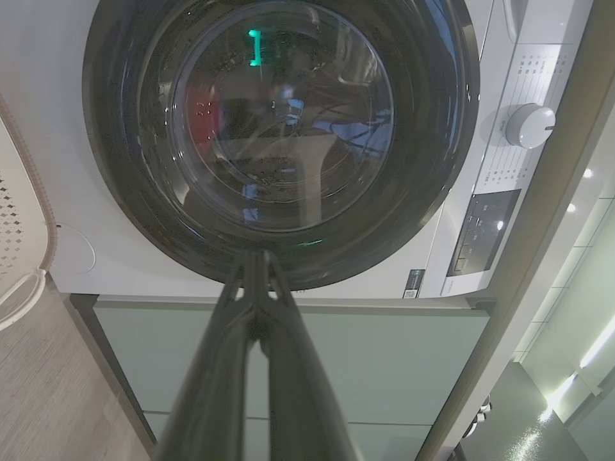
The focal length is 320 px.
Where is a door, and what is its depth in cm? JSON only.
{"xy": [432, 129], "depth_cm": 38.9}
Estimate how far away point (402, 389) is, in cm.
69.5
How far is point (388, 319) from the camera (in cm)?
58.7
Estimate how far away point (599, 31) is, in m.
0.36
